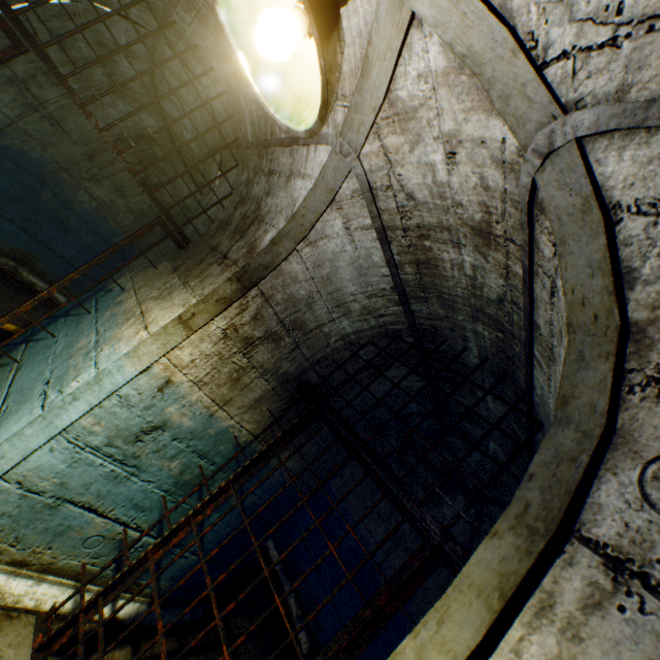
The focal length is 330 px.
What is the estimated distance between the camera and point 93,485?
1986 millimetres

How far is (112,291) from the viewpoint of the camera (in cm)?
279

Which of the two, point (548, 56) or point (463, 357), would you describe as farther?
point (463, 357)

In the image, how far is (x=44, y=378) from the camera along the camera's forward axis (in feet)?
6.84

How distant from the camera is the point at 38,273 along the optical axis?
5125 millimetres

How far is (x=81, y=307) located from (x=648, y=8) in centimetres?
352

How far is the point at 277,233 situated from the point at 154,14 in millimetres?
1687

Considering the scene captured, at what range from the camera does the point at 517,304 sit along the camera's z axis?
1.43 metres

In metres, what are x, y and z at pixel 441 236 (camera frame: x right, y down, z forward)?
(0.55, -0.46, 1.63)

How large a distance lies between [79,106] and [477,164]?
8.15 ft

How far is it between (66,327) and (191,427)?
1415 mm

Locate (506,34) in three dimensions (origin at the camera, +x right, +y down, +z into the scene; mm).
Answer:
(461, -770, 860)

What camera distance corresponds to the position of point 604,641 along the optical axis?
51 cm

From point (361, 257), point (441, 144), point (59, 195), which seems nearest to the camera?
point (441, 144)

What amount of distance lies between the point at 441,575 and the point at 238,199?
476cm

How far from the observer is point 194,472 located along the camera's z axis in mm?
2350

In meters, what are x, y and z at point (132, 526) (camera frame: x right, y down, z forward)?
(-1.35, 1.34, 2.25)

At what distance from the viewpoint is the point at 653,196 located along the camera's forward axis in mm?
701

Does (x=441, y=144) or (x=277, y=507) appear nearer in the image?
(x=441, y=144)

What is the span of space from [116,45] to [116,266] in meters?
3.68

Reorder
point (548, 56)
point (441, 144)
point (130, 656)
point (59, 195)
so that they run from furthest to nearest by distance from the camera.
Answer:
point (59, 195)
point (130, 656)
point (441, 144)
point (548, 56)

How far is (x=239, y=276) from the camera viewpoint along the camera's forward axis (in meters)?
2.01

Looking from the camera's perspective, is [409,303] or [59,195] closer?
[409,303]
